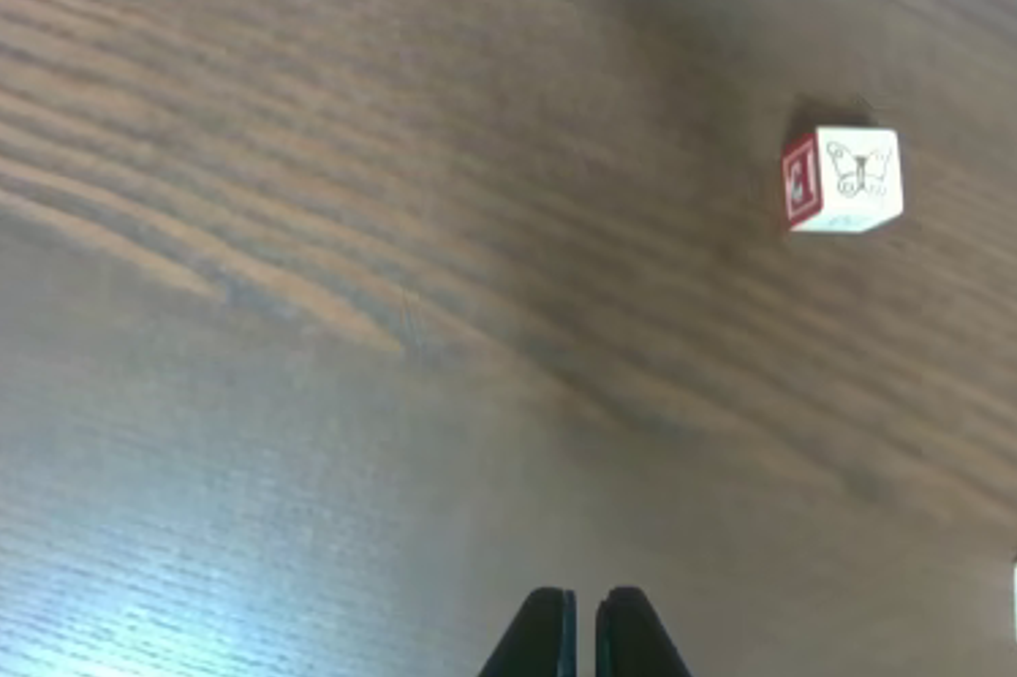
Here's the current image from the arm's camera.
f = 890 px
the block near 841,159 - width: 1.6 in
